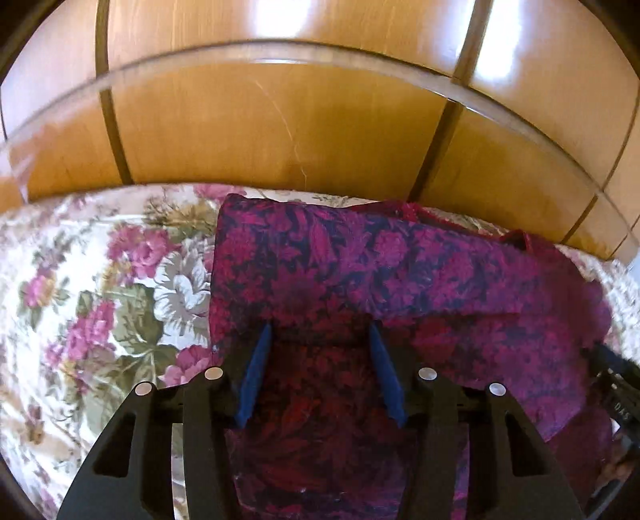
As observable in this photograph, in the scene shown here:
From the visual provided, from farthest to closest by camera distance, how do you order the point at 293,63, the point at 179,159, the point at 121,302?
the point at 179,159, the point at 293,63, the point at 121,302

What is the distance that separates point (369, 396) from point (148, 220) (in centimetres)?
21.2

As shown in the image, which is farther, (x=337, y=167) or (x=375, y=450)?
(x=337, y=167)

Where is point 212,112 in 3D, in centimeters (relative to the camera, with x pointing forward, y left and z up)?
(19.8, 11.0, 15.8)

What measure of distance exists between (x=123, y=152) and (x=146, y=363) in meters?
0.271

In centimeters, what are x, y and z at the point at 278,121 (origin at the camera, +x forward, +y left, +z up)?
(21.2, 4.1, 14.5)

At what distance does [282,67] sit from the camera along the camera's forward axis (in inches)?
6.59

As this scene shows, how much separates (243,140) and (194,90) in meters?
0.081

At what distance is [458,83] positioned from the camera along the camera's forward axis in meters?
0.164

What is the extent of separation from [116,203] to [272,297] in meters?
0.224

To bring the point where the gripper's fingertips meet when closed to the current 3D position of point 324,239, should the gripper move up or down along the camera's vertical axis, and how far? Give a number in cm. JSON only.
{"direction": "up", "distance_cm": 4.7}

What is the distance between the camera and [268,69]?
0.169 meters

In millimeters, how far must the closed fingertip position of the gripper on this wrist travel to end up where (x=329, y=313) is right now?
21

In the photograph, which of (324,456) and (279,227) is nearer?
(324,456)

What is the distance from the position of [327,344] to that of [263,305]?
0.036 m

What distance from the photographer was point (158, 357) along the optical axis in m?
0.116

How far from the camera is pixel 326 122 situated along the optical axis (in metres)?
0.214

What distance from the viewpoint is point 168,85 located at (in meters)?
0.164

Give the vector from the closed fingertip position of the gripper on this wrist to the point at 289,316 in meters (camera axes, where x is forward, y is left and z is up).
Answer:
(-0.018, 0.014, 0.011)

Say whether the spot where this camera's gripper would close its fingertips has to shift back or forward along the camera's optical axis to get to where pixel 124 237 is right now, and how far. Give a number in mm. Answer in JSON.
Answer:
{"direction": "forward", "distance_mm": 27}

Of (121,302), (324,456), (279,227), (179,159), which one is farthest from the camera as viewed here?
(179,159)

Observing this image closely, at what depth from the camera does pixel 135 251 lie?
0.151 meters

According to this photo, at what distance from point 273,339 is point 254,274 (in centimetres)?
3.2

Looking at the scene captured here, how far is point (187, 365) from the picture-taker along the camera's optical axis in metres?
0.117

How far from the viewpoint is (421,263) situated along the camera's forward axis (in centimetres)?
11.7

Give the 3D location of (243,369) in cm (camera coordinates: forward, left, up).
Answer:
(7.6, 2.6, -3.5)

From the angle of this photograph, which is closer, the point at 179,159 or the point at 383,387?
the point at 383,387
